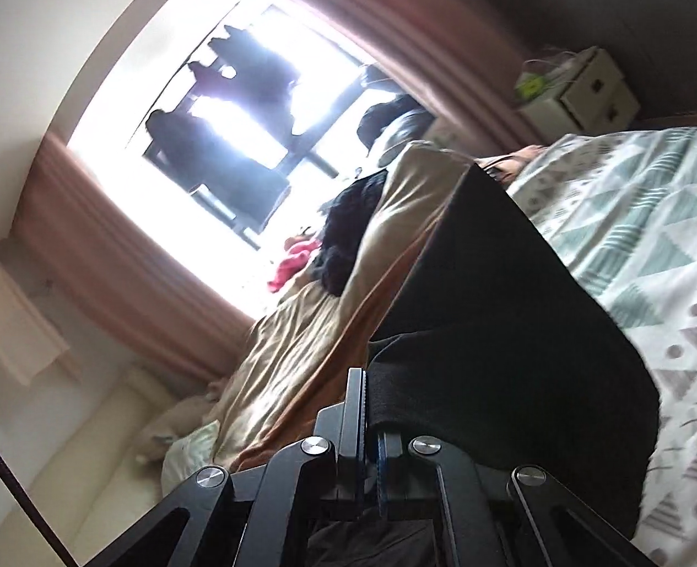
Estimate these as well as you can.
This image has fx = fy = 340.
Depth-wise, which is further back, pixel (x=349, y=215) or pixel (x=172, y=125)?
pixel (x=172, y=125)
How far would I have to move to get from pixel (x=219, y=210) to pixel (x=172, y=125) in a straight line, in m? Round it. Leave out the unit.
0.58
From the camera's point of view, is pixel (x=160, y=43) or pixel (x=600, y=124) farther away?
pixel (x=160, y=43)
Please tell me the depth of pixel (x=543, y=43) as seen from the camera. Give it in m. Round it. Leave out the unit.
1.11
